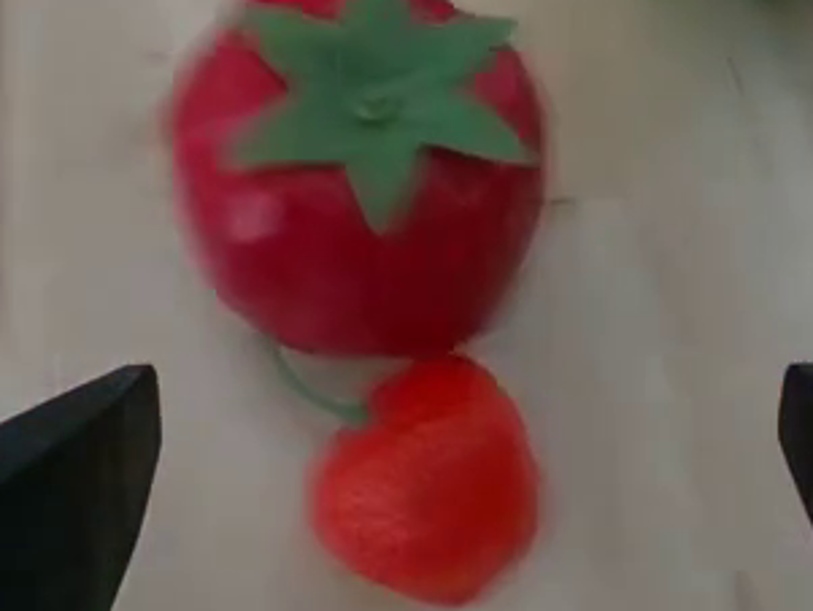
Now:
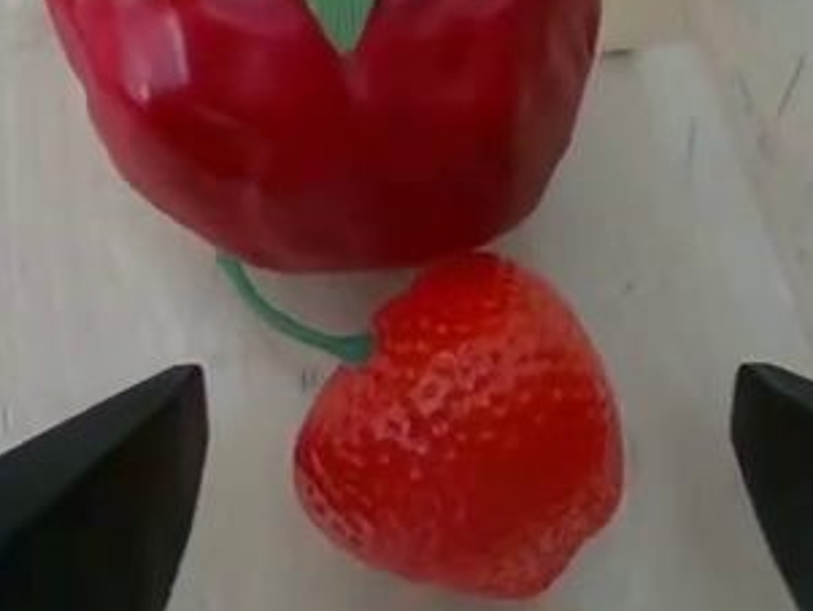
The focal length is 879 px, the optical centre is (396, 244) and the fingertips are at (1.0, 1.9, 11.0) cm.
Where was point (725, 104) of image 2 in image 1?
[641, 247]
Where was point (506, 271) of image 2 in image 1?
[471, 370]
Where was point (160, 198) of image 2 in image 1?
[231, 300]
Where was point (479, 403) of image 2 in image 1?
[442, 464]
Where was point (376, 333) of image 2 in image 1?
[373, 406]
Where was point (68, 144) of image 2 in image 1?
[140, 237]
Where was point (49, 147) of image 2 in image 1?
[126, 237]
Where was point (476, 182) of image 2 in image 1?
[454, 309]
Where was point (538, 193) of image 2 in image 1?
[497, 312]
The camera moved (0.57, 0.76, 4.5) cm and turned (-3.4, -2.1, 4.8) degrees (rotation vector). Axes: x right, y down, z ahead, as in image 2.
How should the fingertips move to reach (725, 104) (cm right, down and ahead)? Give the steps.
Match in image 1: (641, 247)
Lens distortion: small
Without the rotation = (641, 247) rotated by (3.4, 2.1, -4.8) degrees = (674, 172)
Shift in y = 172 - 104 = 68 px
Pixels from centre = 172 - 244 = -72 px
Depth = (focal length × move down - pixels from centre × move ahead) / shift = (879 × 0.76 - (-72) × 4.5) / 68 = (668.04 - (-324)) / 68 = 992.04 / 68 = 14.6 cm
Right of the camera = (x - centre x) × depth / focal length = (725 - 396) × 14.6 / 879 = 5.5 cm
Down from the camera = (y - centre y) × depth / focal length = (104 - 244) × 14.6 / 879 = -2.3 cm
Offset = (right, down, depth) - fingertips = (5.5, -2.3, 14.6) - (1.0, 1.9, 11.0) = (4.5, -4.2, 3.6) cm
If I closed now, would that point be between the fingertips? no
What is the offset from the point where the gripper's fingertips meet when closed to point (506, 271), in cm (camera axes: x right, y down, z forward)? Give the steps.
Match in image 1: (471, 370)
Lens distortion: small
Without the rotation = (471, 370) rotated by (3.4, 2.1, -4.8) degrees = (511, 310)
Shift in y = 310 - 271 = 39 px
Pixels from centre = 310 - 244 = 66 px
Depth = (focal length × move down - pixels from centre × move ahead) / shift = (879 × 0.76 - 66 × 4.5) / 39 = (668.04 - 297) / 39 = 371.04 / 39 = 9.5 cm
Right of the camera = (x - centre x) × depth / focal length = (506 - 396) × 9.5 / 879 = 1.2 cm
Down from the camera = (y - centre y) × depth / focal length = (271 - 244) × 9.5 / 879 = 0.3 cm
Offset = (right, down, depth) - fingertips = (1.2, 0.3, 9.5) - (1.0, 1.9, 11.0) = (0.2, -1.6, -1.5) cm
If I closed now, would that point be between the fingertips? no
